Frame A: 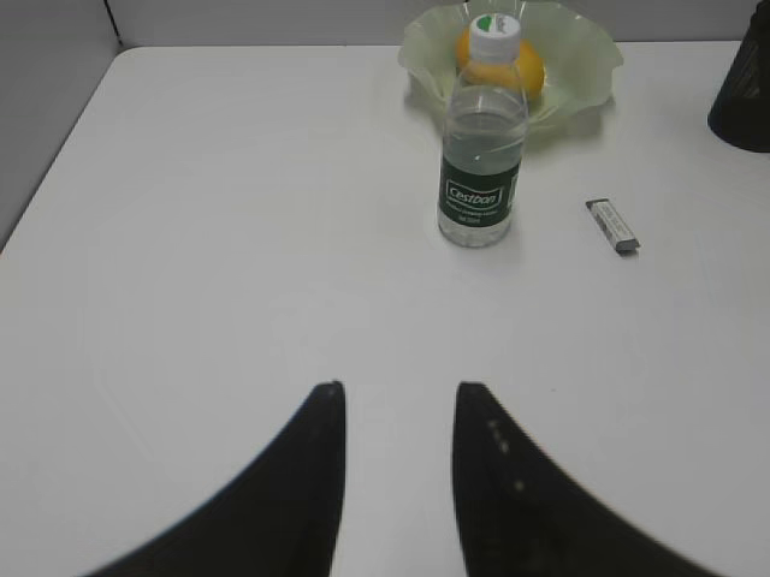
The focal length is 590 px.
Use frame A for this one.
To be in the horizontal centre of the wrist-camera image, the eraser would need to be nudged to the left.
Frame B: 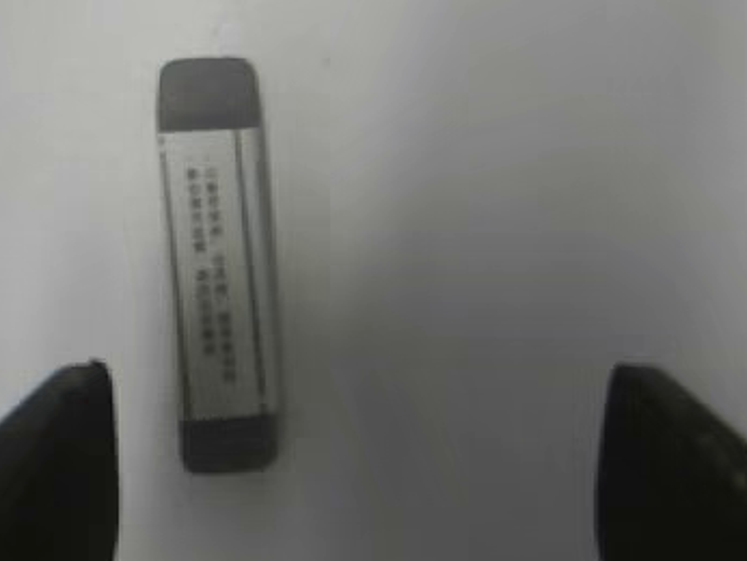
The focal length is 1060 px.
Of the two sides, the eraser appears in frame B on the left.
